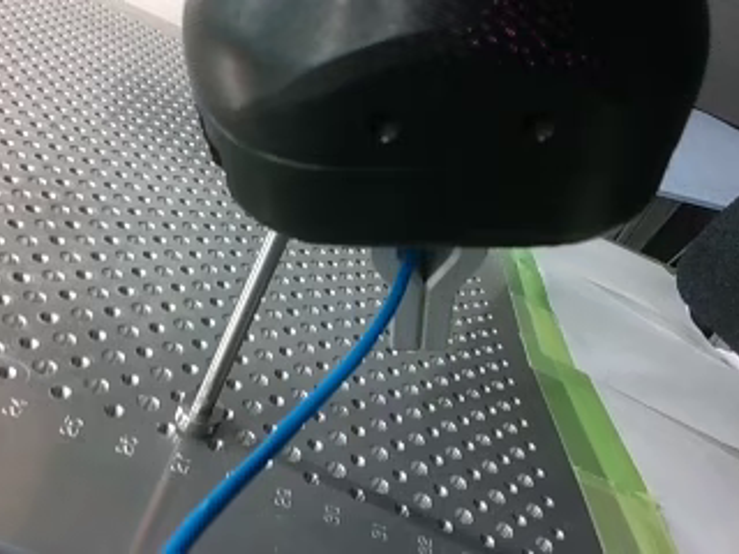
Depth to the surface at (204, 414), please. [mm]
=> 269
Distance of the surface at (31, 282) from camera < 490 millimetres?
=> Yes
Camera distance of the surface at (684, 222)? [mm]
=> 1358
In this picture, how far from the camera is the surface at (128, 400)? [mm]
=> 269
